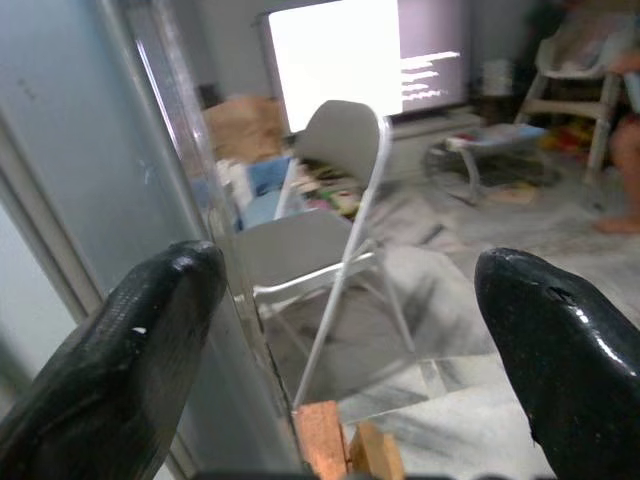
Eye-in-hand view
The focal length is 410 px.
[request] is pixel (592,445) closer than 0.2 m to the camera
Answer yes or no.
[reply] Yes.
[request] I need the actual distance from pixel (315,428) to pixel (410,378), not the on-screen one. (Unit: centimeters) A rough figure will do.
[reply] Best guess: 39 cm.
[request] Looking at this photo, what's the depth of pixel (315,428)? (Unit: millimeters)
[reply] That's 838 mm.
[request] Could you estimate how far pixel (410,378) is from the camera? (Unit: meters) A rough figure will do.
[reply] Pixel (410,378) sits about 1.13 m away.
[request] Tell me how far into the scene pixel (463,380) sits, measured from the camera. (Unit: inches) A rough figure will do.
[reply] About 43 in from the camera.
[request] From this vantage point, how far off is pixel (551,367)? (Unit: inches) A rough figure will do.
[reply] That's 3 in.
